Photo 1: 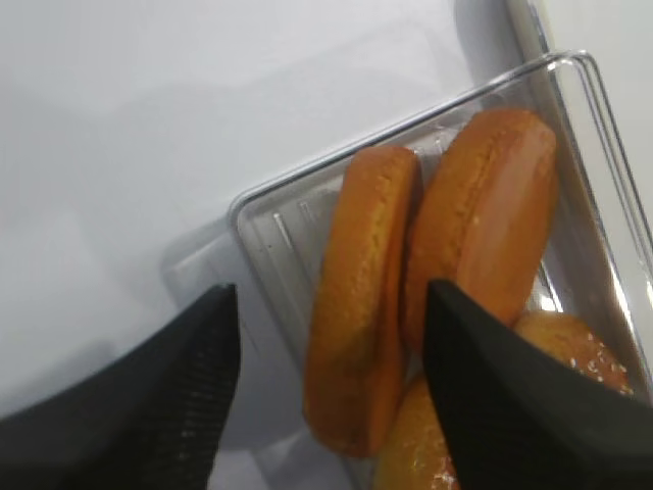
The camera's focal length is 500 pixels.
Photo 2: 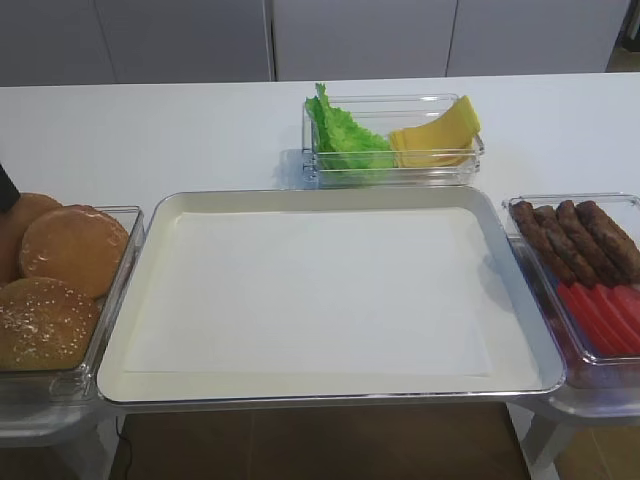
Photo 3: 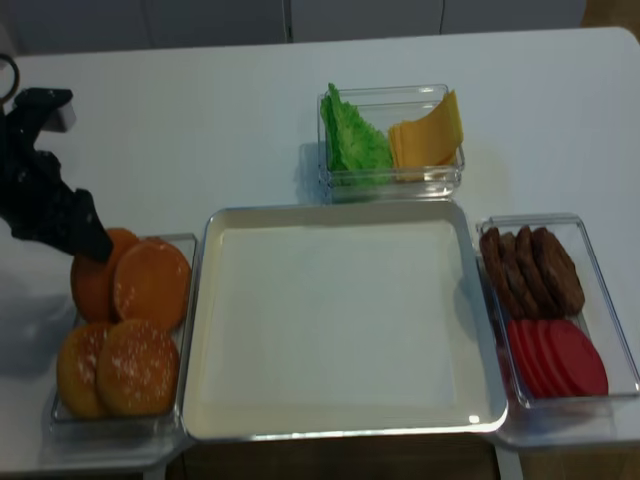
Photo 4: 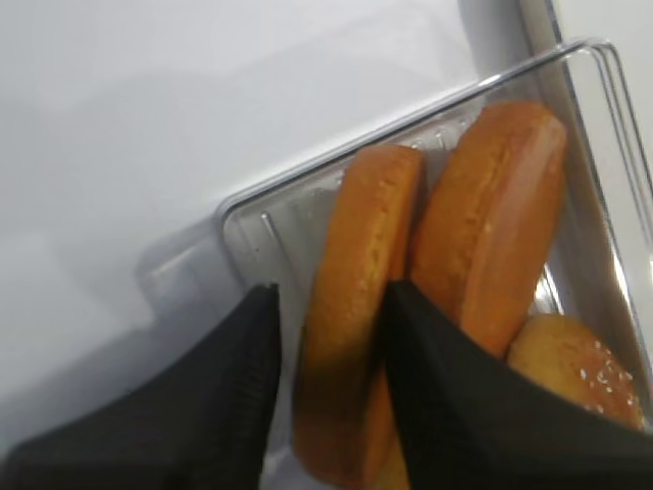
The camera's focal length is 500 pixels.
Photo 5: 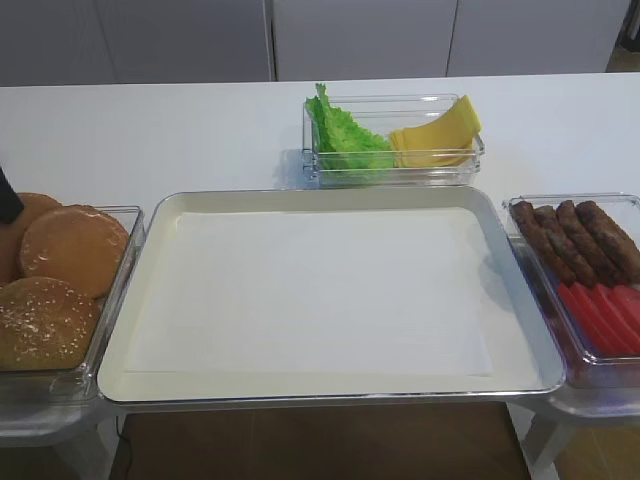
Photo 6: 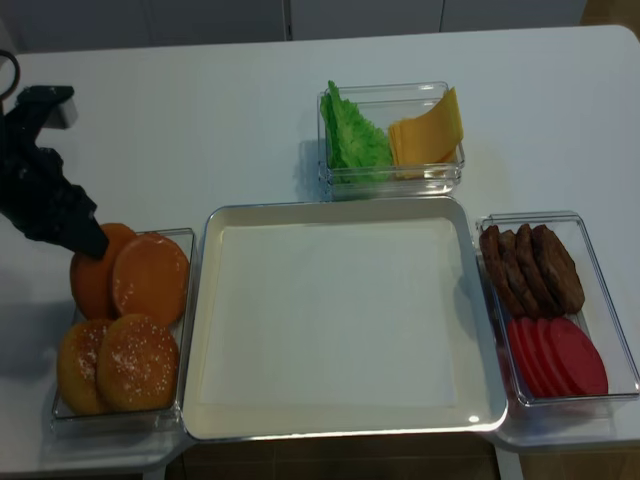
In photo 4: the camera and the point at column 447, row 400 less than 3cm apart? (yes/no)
no
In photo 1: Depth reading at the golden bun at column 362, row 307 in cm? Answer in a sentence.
Measured from the camera, the golden bun at column 362, row 307 is 12.0cm away.
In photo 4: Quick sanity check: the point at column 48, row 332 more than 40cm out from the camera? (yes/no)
no
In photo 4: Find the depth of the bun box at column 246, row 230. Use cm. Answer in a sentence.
Relative to the camera, the bun box at column 246, row 230 sits at a depth of 18.5cm.
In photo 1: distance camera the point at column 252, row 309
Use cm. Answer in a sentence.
Measured from the camera, the point at column 252, row 309 is 20.4cm away.
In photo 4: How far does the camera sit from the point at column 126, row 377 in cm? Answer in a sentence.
The depth of the point at column 126, row 377 is 18.3cm.
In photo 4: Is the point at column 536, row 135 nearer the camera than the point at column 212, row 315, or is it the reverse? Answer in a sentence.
Out of the point at column 536, row 135 and the point at column 212, row 315, closest to the camera is the point at column 536, row 135.
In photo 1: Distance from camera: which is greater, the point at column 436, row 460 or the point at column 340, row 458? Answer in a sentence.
Of the point at column 436, row 460 and the point at column 340, row 458, the more remote from the camera is the point at column 340, row 458.
